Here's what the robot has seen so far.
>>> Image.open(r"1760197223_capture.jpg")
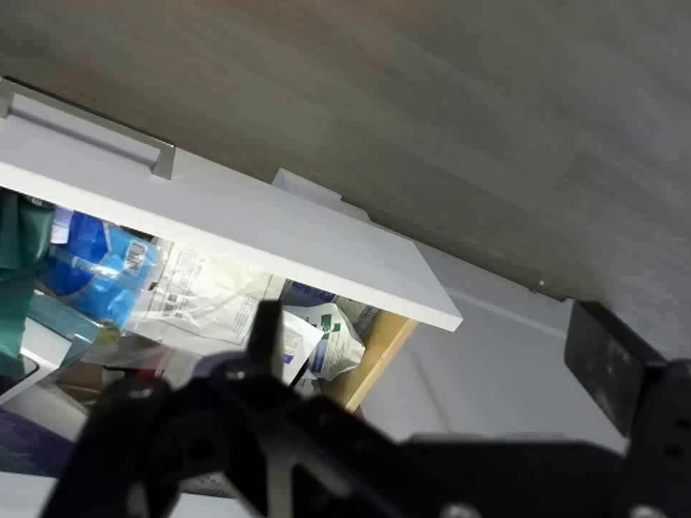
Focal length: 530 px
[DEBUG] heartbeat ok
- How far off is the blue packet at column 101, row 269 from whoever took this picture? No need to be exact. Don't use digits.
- fifty centimetres
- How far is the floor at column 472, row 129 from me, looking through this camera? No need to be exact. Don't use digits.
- one hundred seventeen centimetres
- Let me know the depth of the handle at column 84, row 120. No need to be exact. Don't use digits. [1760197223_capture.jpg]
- forty-five centimetres
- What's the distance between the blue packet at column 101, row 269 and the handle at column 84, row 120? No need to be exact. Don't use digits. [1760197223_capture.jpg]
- fourteen centimetres
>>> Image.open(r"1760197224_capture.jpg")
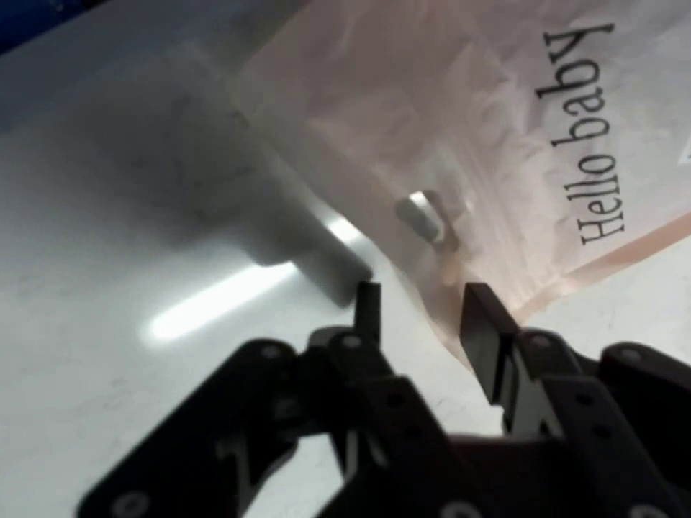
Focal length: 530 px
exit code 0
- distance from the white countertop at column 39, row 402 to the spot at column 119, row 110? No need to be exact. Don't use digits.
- nine centimetres
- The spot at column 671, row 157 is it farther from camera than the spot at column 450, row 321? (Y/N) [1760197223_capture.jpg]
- Y
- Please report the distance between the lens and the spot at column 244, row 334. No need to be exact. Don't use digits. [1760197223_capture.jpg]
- fifty-seven centimetres
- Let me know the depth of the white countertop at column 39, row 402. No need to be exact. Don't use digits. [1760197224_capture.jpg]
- fourteen centimetres
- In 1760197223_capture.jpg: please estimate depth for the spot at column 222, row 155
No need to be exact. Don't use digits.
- one hundred nine centimetres
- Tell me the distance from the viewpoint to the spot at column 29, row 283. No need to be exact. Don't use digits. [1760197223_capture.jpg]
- forty-eight centimetres
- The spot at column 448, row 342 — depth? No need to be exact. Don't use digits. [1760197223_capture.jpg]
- one hundred nine centimetres
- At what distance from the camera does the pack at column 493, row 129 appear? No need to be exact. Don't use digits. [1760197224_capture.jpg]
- fourteen centimetres
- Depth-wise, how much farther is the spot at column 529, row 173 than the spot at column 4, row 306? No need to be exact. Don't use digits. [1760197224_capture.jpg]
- three centimetres
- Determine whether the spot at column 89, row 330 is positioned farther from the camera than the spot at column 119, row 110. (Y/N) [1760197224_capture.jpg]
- Y
